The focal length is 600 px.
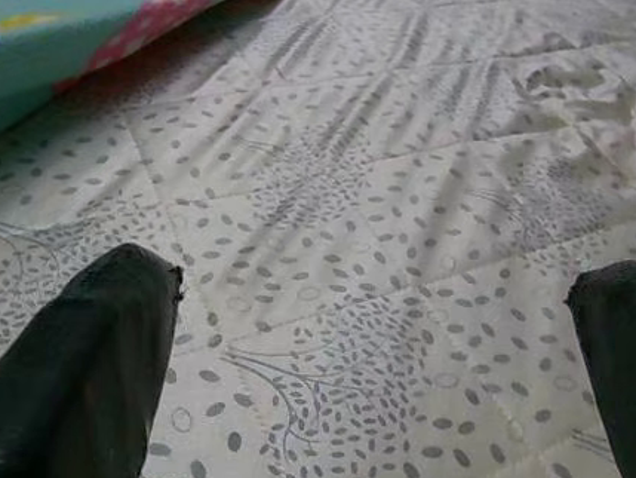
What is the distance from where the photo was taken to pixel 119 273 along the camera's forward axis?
8.5 centimetres

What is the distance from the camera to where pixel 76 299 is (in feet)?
0.252

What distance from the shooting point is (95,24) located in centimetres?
39.9

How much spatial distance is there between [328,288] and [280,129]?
0.439 feet

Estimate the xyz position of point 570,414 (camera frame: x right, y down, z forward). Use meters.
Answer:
(0.114, 0.079, 0.267)

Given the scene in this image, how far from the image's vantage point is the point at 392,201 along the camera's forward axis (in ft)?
1.164

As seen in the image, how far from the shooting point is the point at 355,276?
311mm

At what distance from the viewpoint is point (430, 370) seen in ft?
0.906

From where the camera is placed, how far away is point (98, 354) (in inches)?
2.70

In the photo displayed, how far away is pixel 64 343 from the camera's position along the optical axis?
68 mm

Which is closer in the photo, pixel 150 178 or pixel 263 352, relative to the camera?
pixel 263 352

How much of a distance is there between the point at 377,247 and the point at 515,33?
312 mm

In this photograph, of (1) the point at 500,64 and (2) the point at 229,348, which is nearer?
(2) the point at 229,348

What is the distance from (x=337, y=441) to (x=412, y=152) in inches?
8.20

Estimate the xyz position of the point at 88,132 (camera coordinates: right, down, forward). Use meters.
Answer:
(-0.137, -0.063, 0.365)

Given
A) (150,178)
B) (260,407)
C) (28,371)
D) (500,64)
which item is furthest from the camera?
(500,64)

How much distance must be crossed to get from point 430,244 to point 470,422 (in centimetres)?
10.7

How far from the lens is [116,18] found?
0.414 metres

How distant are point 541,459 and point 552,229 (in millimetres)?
149

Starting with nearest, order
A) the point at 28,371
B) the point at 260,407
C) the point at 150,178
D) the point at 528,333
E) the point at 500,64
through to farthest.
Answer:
the point at 28,371 → the point at 260,407 → the point at 528,333 → the point at 150,178 → the point at 500,64

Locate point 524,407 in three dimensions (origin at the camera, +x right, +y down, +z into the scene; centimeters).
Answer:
(9.3, 7.6, 26.8)

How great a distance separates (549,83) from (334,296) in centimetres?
29.1
